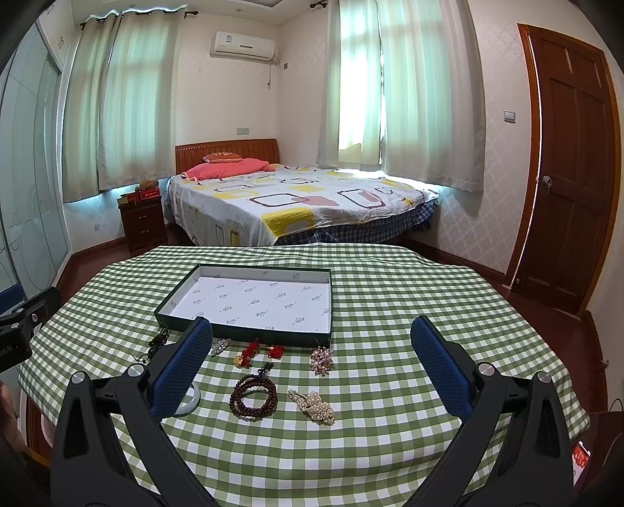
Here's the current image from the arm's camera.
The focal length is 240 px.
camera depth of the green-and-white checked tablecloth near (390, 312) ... 451mm
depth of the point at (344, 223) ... 1060mm
